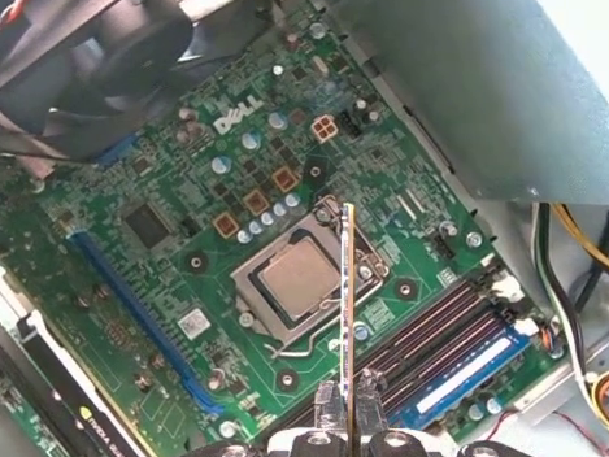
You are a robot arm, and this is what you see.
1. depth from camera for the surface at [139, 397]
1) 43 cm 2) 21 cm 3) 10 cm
2) 21 cm
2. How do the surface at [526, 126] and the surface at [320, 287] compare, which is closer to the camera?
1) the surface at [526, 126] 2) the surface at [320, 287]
1) the surface at [526, 126]
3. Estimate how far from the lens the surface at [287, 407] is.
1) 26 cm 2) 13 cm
1) 26 cm
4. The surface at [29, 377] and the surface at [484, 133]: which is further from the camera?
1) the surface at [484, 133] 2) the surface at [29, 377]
2) the surface at [29, 377]
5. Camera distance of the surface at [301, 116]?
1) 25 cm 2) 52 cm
1) 25 cm
